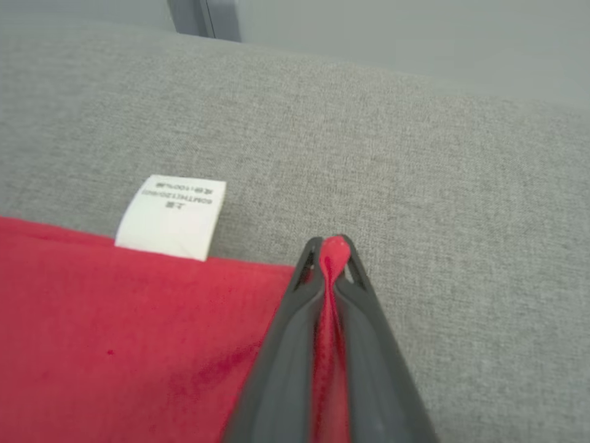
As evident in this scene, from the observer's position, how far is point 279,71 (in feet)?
0.60

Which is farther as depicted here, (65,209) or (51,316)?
(65,209)

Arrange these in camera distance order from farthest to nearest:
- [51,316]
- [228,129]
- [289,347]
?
[228,129] → [51,316] → [289,347]

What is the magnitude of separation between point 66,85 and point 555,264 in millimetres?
261

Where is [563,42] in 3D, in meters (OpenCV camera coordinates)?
(0.370, -0.248, 0.376)

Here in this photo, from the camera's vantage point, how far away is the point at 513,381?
10.4 cm

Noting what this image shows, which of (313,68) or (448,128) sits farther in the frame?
(313,68)

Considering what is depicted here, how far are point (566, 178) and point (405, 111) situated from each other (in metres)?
0.09

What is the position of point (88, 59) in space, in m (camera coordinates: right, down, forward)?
(-0.120, -0.094, 0.180)

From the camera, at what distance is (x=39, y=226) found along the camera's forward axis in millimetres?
119

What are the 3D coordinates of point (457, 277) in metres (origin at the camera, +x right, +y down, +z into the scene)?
(0.068, 0.023, 0.121)

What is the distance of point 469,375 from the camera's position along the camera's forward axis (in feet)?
0.34

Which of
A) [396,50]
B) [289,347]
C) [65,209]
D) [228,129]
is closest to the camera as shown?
[289,347]

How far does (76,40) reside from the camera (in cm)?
19.0

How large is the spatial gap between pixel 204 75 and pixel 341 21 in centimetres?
34.6

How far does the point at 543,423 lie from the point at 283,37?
1.724 feet

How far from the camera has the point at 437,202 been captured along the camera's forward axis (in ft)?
0.45

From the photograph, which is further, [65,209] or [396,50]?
[396,50]

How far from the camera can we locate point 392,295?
116 millimetres

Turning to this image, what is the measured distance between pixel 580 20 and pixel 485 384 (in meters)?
0.50

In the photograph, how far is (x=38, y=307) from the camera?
102 mm

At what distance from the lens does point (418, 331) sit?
0.363 ft

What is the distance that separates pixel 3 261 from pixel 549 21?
574 millimetres
